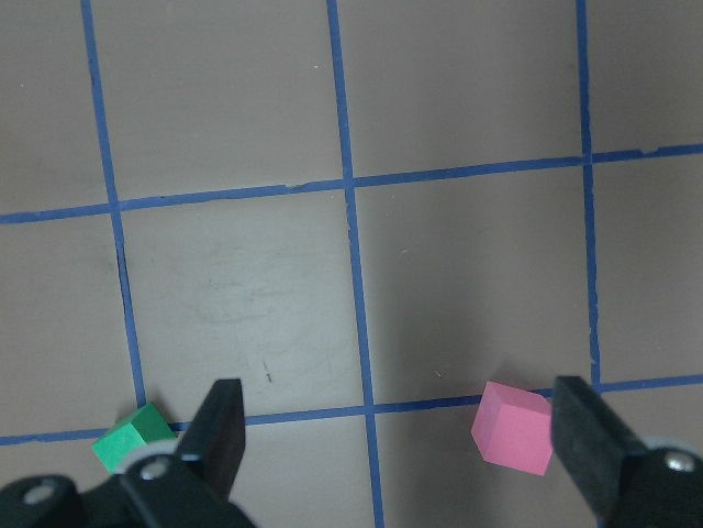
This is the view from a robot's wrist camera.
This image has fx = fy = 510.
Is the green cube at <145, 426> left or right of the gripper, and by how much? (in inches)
Around 9.1 in left.
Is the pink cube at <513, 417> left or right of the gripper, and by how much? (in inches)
Around 4.8 in right.
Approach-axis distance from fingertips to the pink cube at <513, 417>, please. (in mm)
Roughly 284 mm ahead of the tips.
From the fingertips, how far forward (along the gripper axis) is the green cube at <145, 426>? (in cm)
31.1 cm in the pointing direction.
